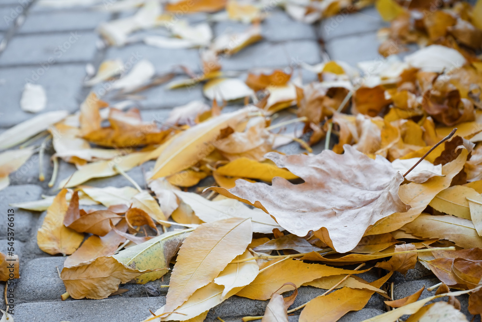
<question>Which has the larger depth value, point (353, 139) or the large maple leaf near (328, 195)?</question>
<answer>Point (353, 139) is farther.</answer>
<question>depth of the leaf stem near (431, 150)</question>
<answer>Roughly 376 millimeters from the viewpoint.</answer>
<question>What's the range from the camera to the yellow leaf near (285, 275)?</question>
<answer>That's 383 millimeters.</answer>
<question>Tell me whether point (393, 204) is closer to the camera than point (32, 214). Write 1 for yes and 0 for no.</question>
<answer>1</answer>
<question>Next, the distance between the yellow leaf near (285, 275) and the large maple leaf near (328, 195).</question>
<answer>About 70 millimeters.</answer>
